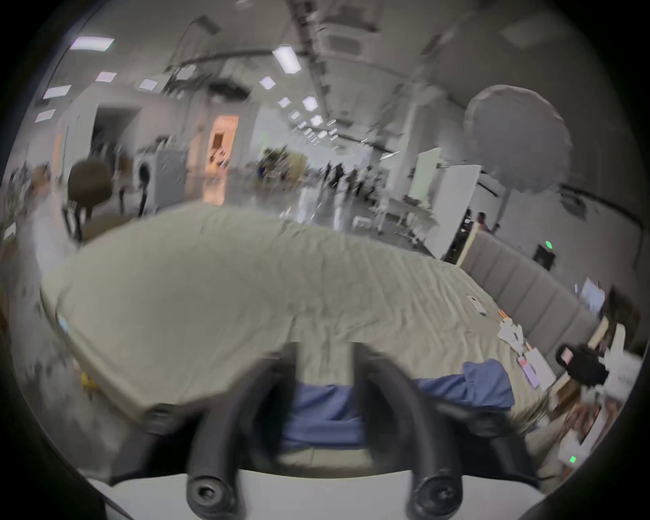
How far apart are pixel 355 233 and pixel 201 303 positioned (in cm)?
296.0

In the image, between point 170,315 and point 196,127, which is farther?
point 196,127

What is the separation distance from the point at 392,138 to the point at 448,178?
4.981m

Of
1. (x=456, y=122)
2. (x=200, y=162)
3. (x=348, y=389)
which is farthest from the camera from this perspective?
(x=200, y=162)

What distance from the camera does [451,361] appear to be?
16.65 inches

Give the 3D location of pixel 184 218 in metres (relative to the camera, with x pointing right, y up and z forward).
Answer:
(-0.705, 0.213, 0.784)

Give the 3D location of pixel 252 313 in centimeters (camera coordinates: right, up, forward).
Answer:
(-16.9, -12.2, 41.7)

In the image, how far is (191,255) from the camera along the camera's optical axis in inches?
21.31

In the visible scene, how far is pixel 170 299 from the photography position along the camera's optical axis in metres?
0.355

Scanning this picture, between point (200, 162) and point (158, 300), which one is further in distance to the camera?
point (200, 162)

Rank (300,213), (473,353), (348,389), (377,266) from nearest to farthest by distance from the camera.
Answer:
(348,389) → (473,353) → (377,266) → (300,213)

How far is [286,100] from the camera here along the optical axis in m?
5.765

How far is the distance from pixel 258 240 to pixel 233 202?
2911 millimetres

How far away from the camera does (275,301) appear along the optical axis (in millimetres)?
479

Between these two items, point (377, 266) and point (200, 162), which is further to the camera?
point (200, 162)

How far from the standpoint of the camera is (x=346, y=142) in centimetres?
687.6

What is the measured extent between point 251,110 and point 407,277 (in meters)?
7.704

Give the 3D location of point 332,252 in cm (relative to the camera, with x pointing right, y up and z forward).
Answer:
(3.2, 3.6, 86.5)

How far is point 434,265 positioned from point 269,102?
8.255 meters

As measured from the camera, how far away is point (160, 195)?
1732mm

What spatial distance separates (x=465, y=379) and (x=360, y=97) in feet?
29.444

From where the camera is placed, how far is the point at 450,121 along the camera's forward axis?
178.78 inches

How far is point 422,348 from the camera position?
0.453m
